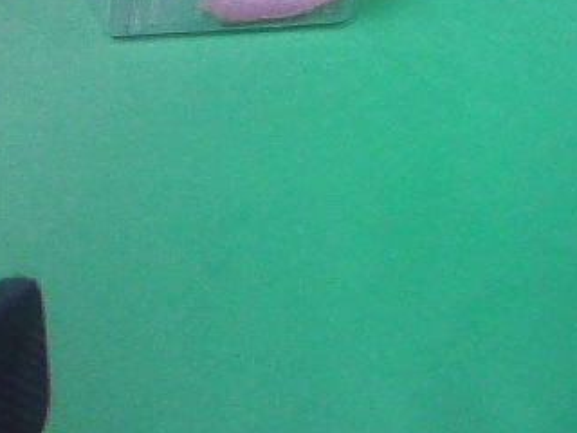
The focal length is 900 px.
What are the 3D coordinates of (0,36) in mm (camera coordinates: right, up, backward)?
(-140, 88, -454)

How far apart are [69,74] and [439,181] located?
7.23 inches

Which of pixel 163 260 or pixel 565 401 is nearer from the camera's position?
pixel 565 401

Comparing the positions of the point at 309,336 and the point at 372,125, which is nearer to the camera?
the point at 309,336

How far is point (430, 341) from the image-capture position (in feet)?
1.149

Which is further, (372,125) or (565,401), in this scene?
(372,125)

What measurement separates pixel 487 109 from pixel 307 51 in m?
0.092

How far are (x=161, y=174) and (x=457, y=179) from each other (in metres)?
0.129

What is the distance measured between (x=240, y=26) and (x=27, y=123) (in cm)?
10.7

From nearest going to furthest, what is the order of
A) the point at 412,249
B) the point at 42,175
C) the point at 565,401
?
the point at 565,401, the point at 412,249, the point at 42,175

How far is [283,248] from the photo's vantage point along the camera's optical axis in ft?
1.240

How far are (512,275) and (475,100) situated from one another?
89 mm

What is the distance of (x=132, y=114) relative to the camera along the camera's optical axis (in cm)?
42.2

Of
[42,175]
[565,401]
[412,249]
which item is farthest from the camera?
[42,175]

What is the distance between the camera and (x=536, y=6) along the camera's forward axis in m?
0.427

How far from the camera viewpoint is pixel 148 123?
418 millimetres

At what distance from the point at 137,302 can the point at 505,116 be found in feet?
0.579

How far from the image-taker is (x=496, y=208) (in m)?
0.374

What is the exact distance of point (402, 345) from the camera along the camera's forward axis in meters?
0.351

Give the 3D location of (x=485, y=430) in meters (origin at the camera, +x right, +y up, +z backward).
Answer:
(0.071, -0.077, -0.331)

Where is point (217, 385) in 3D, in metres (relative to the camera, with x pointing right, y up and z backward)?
(-0.026, -0.062, -0.353)

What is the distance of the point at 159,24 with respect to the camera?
1.437 ft

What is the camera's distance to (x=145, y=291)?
0.376 meters
